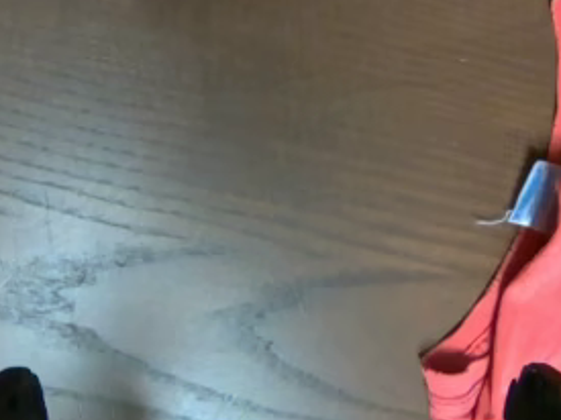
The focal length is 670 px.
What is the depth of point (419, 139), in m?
0.296
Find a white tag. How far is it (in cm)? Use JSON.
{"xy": [533, 215], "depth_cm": 30.9}
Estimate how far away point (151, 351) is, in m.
0.294
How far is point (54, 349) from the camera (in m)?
0.286
